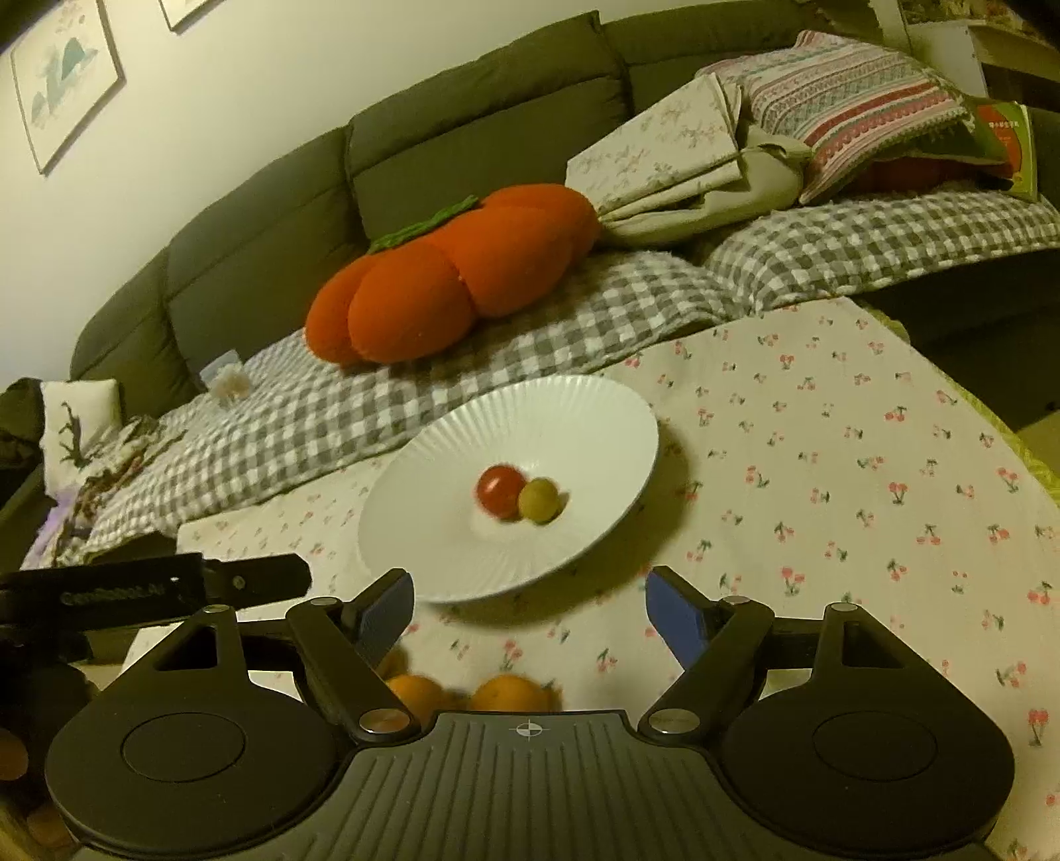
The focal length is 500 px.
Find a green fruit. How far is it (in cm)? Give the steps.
Pixel: (538, 501)
Opposite edges: (523, 517), (555, 485)
Span in the image = √((555 - 523)² + (517 - 485)²) = 45 px
True span ≈ 2.8 cm
Depth = focal length × true span / span in the image = 500 × 2.8 / 45 = 31.1 cm
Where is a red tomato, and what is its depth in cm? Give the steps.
Pixel: (498, 489)
Opposite edges: (492, 515), (506, 464)
Span in the image = √((506 - 492)² + (515 - 464)²) = 53 px
True span ≈ 3.5 cm
Depth = focal length × true span / span in the image = 500 × 3.5 / 53 = 33.0 cm
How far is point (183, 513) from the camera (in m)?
0.527
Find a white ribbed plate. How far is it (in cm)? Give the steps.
Pixel: (587, 434)
Opposite edges: (363, 563), (651, 412)
Span in the image = √((651 - 363)² + (563 - 412)²) = 325 px
True span ≈ 20.5 cm
Depth = focal length × true span / span in the image = 500 × 20.5 / 325 = 31.5 cm
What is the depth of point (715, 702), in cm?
6.0
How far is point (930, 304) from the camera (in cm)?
39.3
